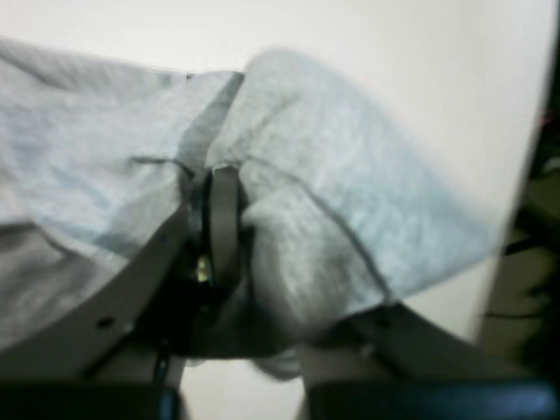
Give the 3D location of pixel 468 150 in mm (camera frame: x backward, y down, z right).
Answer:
(-399, -72, 227)

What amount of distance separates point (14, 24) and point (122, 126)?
6.9 centimetres

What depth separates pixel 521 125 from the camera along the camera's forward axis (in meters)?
0.468

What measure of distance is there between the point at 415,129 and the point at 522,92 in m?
0.248

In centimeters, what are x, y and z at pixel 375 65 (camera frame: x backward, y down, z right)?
(-29.4, -13.0, 8.6)

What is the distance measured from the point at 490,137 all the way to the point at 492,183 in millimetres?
61

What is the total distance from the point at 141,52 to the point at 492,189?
0.452 meters

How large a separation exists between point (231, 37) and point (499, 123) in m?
0.388

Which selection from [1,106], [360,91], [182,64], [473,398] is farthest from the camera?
[360,91]

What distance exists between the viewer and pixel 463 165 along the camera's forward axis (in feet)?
1.301

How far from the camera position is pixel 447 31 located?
0.347 meters

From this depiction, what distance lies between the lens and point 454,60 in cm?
36.0

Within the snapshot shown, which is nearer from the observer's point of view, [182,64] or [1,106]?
[1,106]

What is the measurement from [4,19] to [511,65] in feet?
1.752

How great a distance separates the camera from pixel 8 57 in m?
0.146

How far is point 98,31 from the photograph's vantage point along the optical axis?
0.559 feet

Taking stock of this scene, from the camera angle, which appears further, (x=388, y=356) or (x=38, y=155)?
(x=38, y=155)

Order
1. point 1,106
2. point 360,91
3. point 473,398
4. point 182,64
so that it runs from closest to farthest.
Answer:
point 473,398 → point 1,106 → point 182,64 → point 360,91

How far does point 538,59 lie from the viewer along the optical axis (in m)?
0.477

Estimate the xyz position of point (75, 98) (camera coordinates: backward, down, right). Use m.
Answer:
(-0.160, -0.058, -0.107)

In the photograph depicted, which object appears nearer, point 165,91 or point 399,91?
point 165,91

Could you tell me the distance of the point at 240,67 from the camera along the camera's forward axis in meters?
0.221

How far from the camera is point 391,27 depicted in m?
0.299
